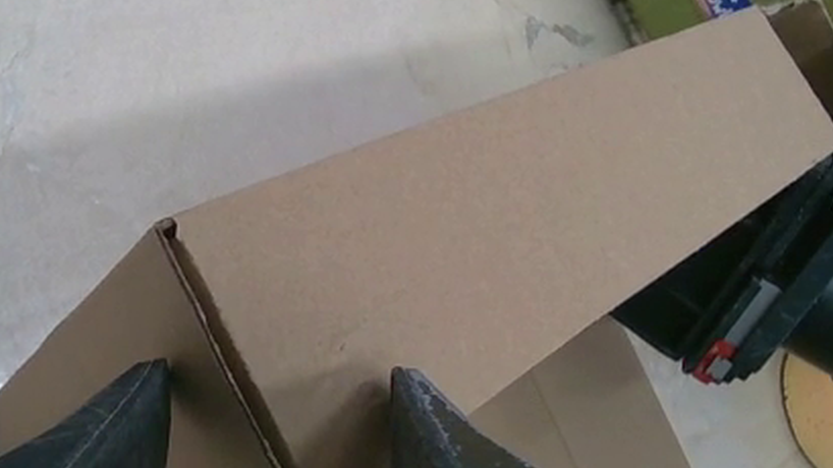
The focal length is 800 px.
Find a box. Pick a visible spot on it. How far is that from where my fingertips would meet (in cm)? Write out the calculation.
Where the fingertips would meet: at (276, 382), depth ≈ 14.8 cm
Box: at (459, 245), depth ≈ 17.2 cm
Ahead = object depth - fingertip depth = 17.2 - 14.8 = 2.4 cm
Right of the fingertips ≈ 3.8 cm
Down from the fingertips ≈ -2.6 cm
Distance = √(ahead² + right² + down²) = √(2.4² + 3.8² + (-2.6)²) = 5.2 cm
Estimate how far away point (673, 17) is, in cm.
52.8
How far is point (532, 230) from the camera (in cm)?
18.6
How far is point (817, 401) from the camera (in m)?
0.53
